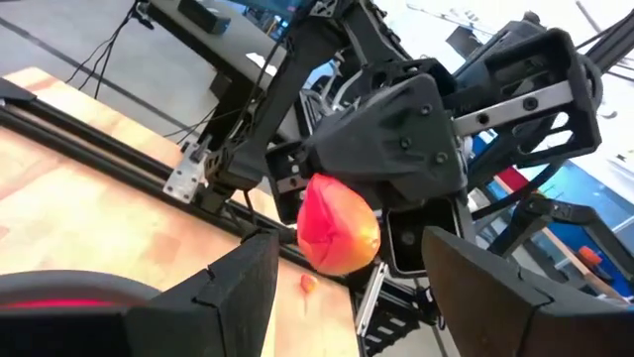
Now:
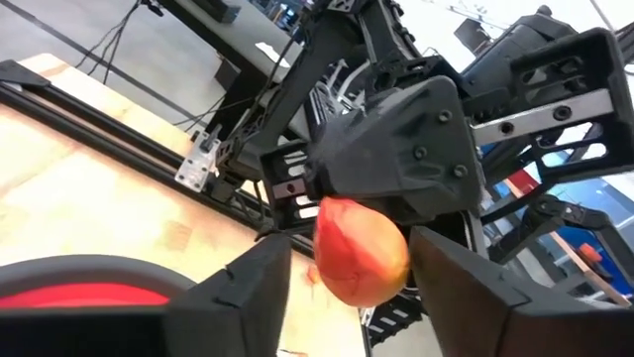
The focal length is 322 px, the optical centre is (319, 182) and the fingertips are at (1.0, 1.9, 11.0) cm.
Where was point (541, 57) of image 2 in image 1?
[510, 54]
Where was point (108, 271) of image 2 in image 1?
[85, 287]
